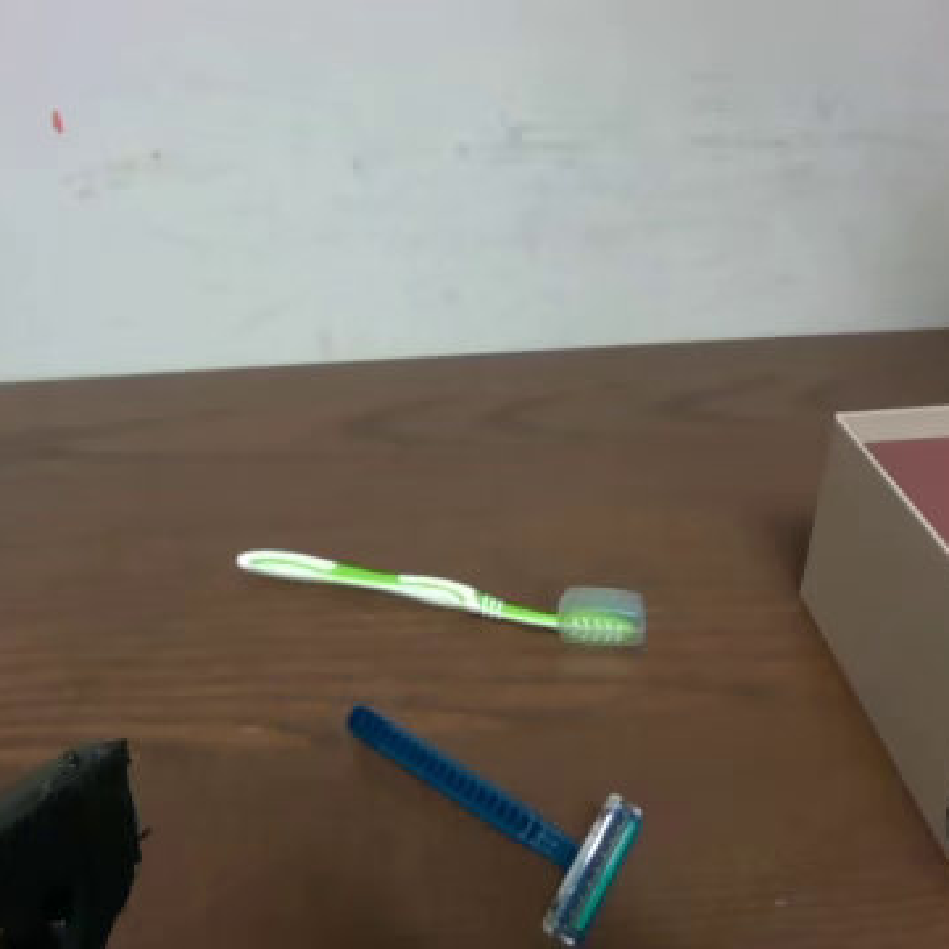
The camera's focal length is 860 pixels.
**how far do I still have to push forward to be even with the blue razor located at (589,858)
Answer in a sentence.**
Depth-wise, along the approach, the blue razor located at (589,858) lies in front of the fingers by 11.1 cm.

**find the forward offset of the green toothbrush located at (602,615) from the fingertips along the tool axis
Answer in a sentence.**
The gripper's remaining advance to be level with the green toothbrush located at (602,615) is 22.3 cm.

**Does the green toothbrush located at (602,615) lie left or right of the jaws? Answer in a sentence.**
To grasp the green toothbrush located at (602,615), the jaws have to slide right.

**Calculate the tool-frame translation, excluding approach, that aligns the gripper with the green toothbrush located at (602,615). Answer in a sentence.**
The in-plane displacement from the gripper axis to the green toothbrush located at (602,615) amounts to 3.1 cm to the right and 13.6 cm down.

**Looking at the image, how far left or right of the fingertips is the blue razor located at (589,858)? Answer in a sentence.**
Measured sideways from the fingers, the position of the blue razor located at (589,858) is 1.9 cm to the right.

